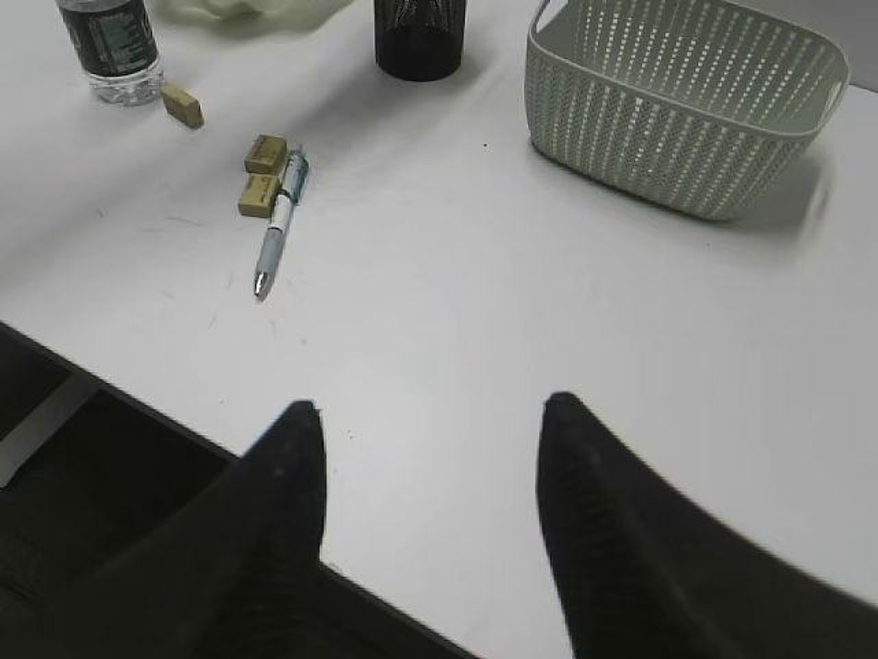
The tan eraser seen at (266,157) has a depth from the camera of 48.9 centimeters.
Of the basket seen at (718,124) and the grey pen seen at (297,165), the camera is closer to the basket.
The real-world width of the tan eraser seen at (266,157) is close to 2.5 centimeters.
